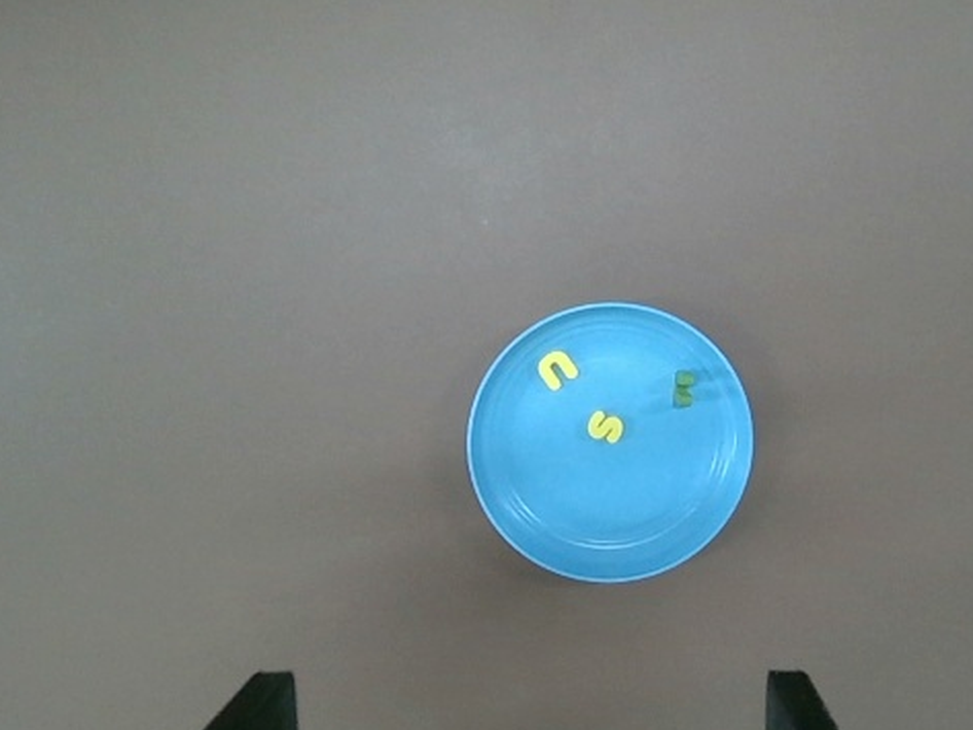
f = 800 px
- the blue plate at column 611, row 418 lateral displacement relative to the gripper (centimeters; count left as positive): -2.9
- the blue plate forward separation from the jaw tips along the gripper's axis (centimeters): 40.2
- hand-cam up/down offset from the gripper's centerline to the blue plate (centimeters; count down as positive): -0.5
